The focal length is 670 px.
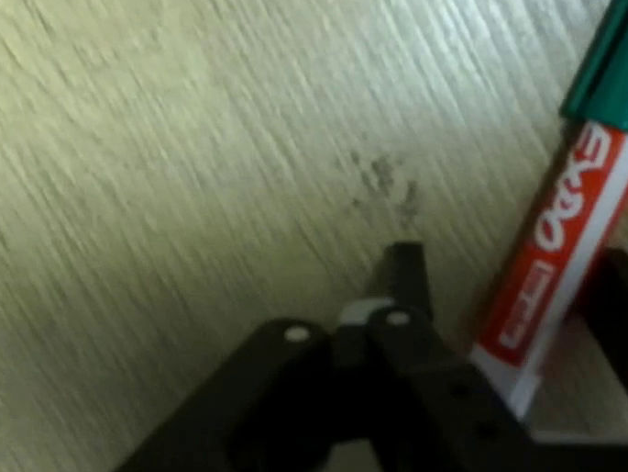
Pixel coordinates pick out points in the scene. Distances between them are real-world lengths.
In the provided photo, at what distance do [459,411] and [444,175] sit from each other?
0.288ft

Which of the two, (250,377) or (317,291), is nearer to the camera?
(250,377)

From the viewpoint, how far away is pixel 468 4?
0.536ft

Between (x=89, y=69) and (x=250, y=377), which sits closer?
(x=250, y=377)

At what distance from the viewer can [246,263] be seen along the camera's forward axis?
0.176 m

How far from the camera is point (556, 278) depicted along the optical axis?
15.5 centimetres

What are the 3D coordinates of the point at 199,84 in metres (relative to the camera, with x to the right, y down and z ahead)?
(-0.028, -0.038, 0.172)

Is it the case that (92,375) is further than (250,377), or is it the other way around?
(92,375)

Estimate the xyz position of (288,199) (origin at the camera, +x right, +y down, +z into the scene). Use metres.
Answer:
(-0.006, -0.009, 0.173)

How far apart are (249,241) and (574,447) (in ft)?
0.336

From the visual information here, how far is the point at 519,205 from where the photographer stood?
0.168 metres

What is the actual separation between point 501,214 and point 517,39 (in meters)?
0.044

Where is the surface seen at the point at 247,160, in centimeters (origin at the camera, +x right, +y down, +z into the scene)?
(-1.7, -1.9, 17.3)

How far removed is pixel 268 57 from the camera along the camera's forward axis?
16.9 cm

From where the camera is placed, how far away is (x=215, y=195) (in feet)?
0.572

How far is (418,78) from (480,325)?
65 mm

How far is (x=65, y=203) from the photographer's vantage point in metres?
0.178

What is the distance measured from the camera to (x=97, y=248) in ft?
0.586

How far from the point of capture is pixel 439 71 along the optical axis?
0.166 m

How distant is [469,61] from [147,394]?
0.393 feet
